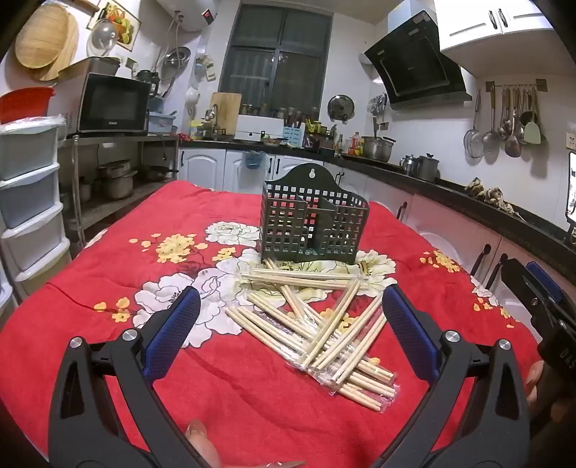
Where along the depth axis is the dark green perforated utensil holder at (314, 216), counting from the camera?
The camera sees the dark green perforated utensil holder at (314, 216) at a depth of 34.7 centimetres.
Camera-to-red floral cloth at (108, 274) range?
The distance between the camera and the red floral cloth at (108, 274) comes out to 23.6 centimetres.
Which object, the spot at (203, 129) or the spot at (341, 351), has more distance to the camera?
Ranking the spot at (203, 129) and the spot at (341, 351) by depth, the farther comes out as the spot at (203, 129).
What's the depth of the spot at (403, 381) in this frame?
The spot at (403, 381) lies at roughly 16.2 centimetres from the camera.
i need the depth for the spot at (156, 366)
Relative to the camera, the spot at (156, 366) sits at a depth of 5.7 centimetres.
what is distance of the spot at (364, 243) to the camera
Measured from the camera, the spot at (364, 243) is 47.5 centimetres away.
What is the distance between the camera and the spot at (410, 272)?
The spot at (410, 272) appears at a camera distance of 37.9 centimetres.
